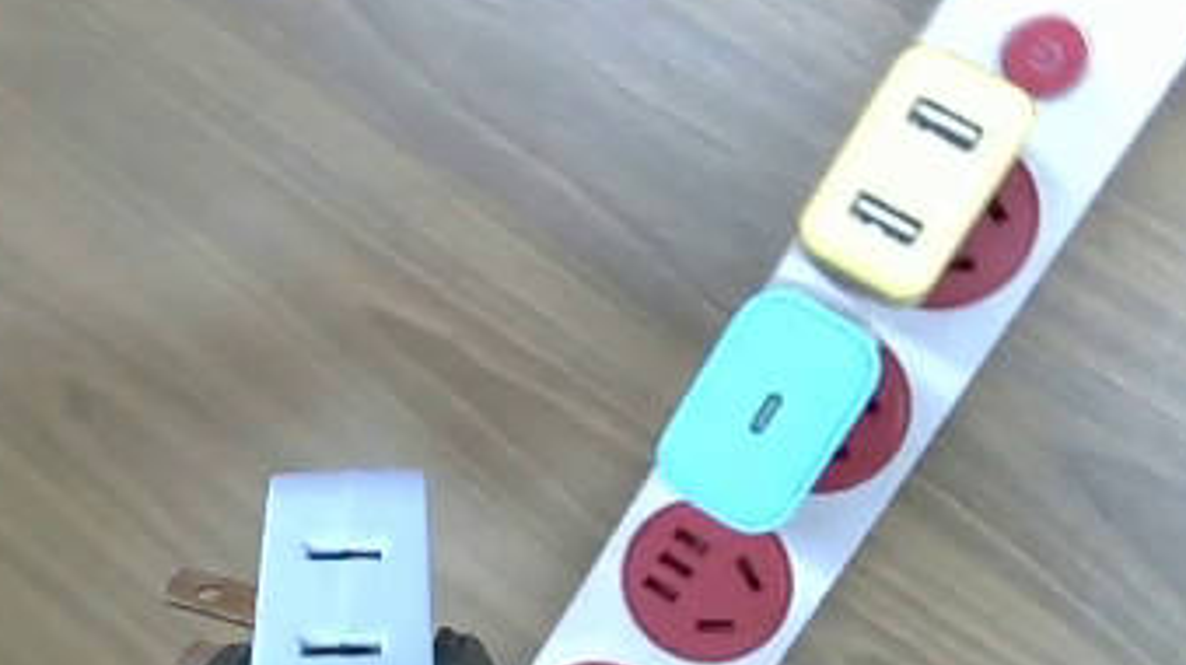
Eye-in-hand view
Question: Cutting the print down the middle and keeping only the right piece, would you still have most of the yellow charger seen at (x=918, y=173)?
Answer: Yes

Question: Someone sees this photo reflected in a mirror. Which half, left or right, should they look at to find the teal charger seen at (x=774, y=404)?
Answer: Left

